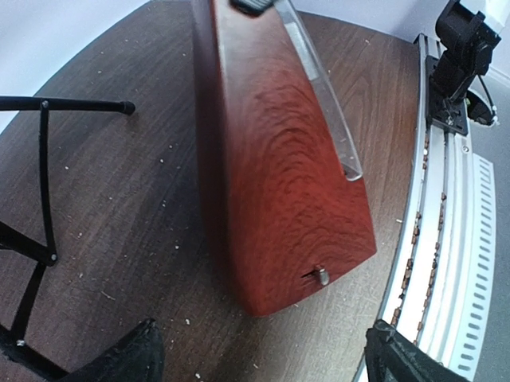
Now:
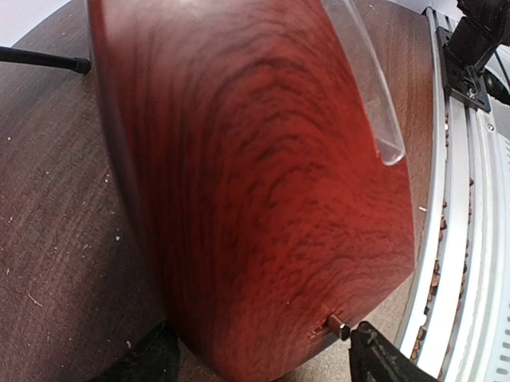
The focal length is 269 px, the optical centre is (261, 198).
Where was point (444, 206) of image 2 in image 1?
[418, 218]
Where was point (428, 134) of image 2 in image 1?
[408, 160]
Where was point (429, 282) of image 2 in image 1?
[403, 275]
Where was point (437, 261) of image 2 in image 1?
[410, 259]
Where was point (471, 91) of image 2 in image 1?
[449, 118]
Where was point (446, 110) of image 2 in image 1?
[427, 137]
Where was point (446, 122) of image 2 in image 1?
[426, 147]
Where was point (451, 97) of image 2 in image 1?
[432, 125]
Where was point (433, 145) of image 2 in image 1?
[412, 169]
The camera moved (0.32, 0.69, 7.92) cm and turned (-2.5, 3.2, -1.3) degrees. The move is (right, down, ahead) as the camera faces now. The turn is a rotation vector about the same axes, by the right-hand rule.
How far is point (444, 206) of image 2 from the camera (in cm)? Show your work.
Same point in image 1: (418, 218)
Lens distortion: too large to triangulate
Depth ≈ 18.6 cm
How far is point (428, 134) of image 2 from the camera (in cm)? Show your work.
Same point in image 1: (408, 160)
Lens distortion: too large to triangulate
Depth ≈ 21.8 cm
